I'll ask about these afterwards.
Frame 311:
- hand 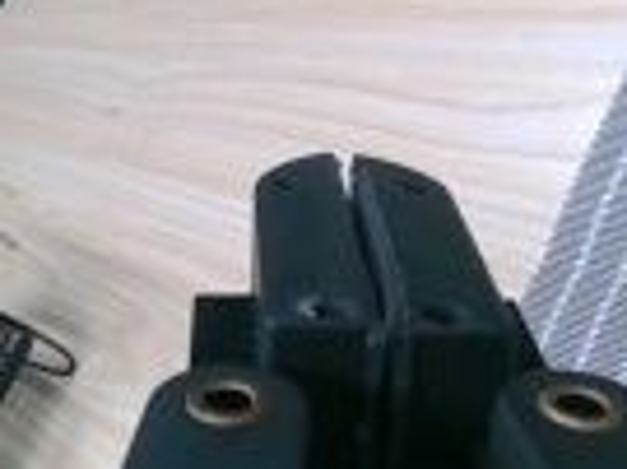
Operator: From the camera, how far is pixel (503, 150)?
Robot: 319 millimetres
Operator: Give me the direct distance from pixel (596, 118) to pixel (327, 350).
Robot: 238 millimetres
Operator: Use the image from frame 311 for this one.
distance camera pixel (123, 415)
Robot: 384 millimetres
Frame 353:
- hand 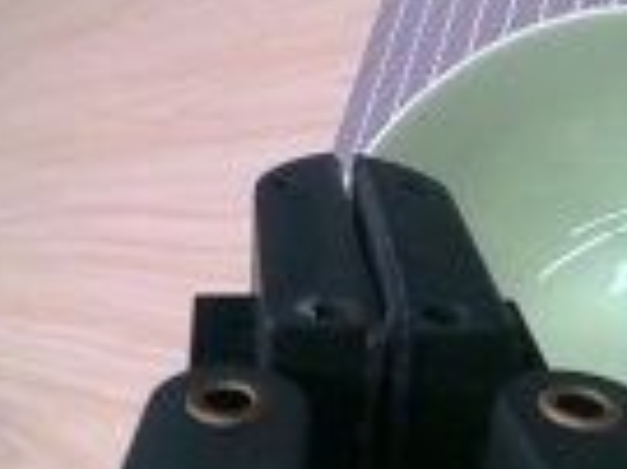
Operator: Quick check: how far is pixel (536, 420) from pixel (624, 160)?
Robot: 176 millimetres
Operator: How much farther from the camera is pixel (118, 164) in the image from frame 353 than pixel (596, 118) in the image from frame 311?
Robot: 167 millimetres
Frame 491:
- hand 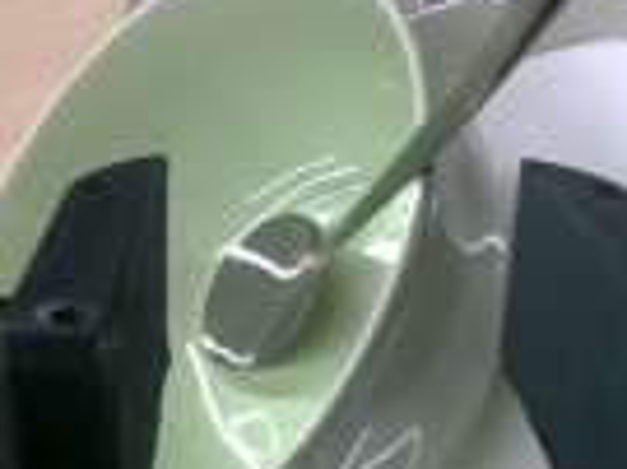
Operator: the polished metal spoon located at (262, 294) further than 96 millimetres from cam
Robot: yes
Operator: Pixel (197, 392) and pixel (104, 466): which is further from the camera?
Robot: pixel (197, 392)
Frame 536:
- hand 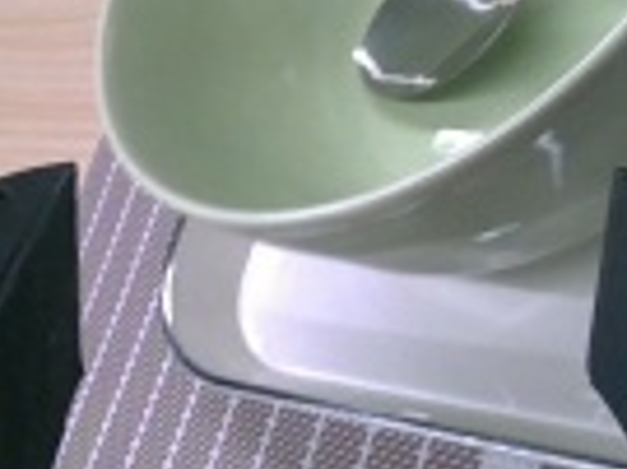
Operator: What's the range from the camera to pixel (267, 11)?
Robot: 213 millimetres
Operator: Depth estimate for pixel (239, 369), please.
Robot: 217 millimetres
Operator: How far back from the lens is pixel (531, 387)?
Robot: 184 millimetres
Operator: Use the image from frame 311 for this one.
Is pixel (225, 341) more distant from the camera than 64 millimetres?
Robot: yes
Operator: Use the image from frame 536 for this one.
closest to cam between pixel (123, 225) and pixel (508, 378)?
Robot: pixel (508, 378)
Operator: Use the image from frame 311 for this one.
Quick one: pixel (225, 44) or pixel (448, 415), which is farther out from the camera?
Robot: pixel (225, 44)
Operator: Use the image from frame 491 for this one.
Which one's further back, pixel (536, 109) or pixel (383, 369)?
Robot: pixel (536, 109)
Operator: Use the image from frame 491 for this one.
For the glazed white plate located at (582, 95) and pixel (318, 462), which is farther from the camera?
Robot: the glazed white plate located at (582, 95)
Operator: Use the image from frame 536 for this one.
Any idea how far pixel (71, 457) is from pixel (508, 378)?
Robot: 118 millimetres
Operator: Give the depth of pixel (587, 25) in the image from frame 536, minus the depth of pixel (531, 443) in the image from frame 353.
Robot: 130 millimetres
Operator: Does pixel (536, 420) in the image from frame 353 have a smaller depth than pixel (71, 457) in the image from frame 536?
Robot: yes
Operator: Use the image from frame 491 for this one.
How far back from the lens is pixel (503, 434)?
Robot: 200 millimetres
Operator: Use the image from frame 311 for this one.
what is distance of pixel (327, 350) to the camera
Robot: 81 millimetres
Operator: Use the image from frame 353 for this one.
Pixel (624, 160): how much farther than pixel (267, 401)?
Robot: 163 millimetres
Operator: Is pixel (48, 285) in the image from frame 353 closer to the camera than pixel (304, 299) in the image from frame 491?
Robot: no
